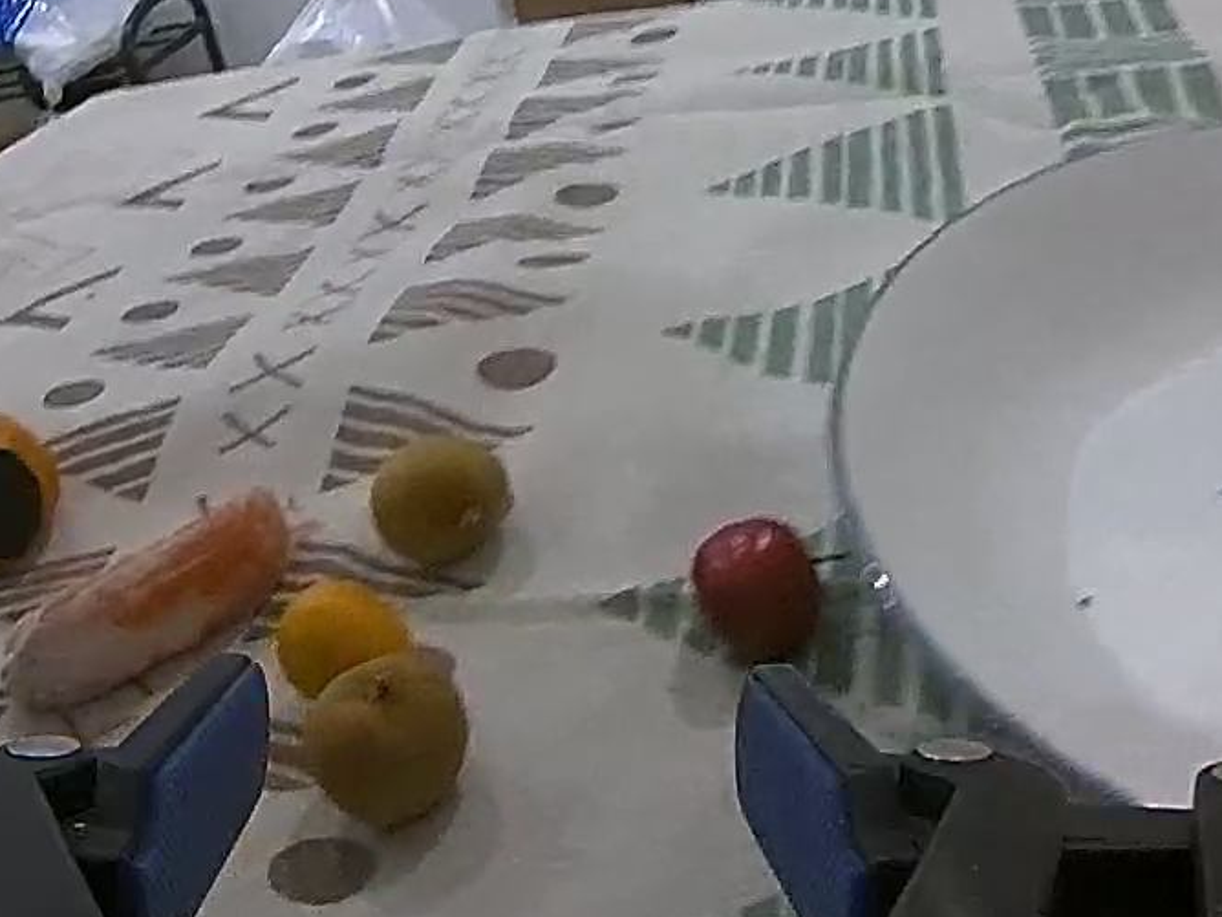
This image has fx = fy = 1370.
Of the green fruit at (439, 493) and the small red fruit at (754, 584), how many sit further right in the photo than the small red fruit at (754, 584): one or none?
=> None.
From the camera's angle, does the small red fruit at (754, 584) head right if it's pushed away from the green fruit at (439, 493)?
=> Yes.
